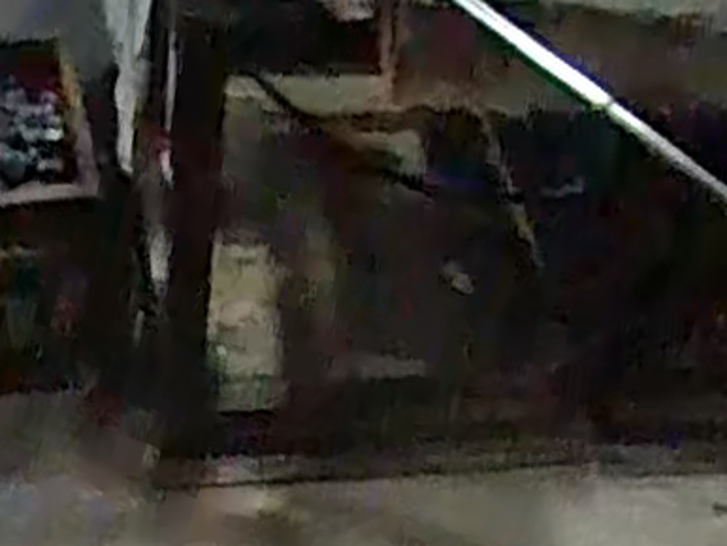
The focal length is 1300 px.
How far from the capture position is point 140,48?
1.643 metres

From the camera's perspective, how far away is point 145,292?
6.255 feet

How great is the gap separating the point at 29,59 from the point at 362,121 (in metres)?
0.500

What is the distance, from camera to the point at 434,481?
75.86 inches

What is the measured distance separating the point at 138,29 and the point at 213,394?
630 millimetres

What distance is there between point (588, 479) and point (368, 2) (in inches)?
35.51

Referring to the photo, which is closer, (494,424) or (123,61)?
(123,61)

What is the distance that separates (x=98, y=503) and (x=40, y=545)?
9.6 cm

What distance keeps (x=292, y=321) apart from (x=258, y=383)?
115 mm

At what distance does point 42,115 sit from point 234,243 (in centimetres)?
33.2

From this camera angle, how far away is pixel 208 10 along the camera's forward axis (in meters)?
1.461

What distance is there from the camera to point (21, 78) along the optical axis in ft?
6.113

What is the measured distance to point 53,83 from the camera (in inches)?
71.72

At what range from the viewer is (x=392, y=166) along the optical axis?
1.948 meters

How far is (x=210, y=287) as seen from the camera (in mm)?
1944

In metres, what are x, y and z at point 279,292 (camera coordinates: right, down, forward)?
(-0.126, 0.030, 1.956)

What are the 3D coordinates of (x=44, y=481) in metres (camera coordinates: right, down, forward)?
(-0.446, 0.290, 1.776)

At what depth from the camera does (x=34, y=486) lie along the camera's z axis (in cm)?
177.1

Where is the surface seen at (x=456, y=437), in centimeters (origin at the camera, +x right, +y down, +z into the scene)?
(14.1, 25.2, 199.7)
